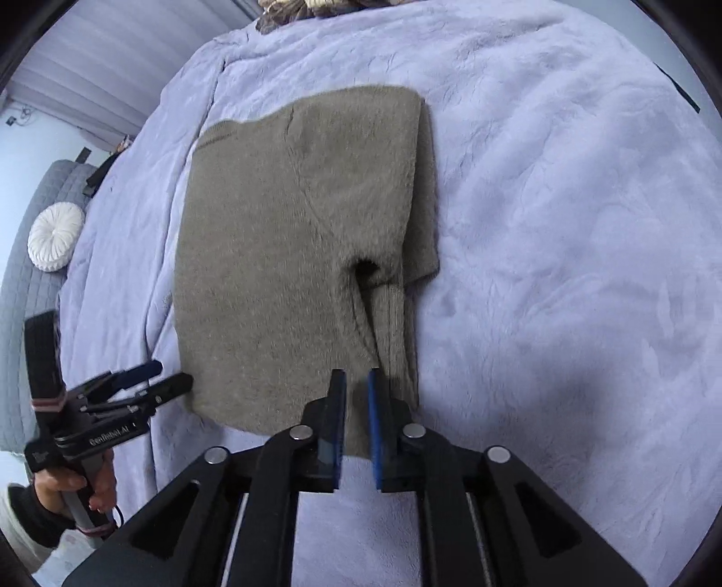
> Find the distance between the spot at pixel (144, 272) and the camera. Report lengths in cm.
approx. 34.8 cm
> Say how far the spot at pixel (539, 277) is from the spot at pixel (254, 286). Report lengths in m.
approx. 0.189 m
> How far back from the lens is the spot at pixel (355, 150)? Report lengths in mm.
approx. 175 mm
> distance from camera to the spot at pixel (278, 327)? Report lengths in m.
approx. 0.182 m
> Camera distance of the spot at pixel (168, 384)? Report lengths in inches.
approx. 7.2 in
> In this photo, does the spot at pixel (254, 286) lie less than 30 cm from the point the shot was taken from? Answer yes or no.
yes
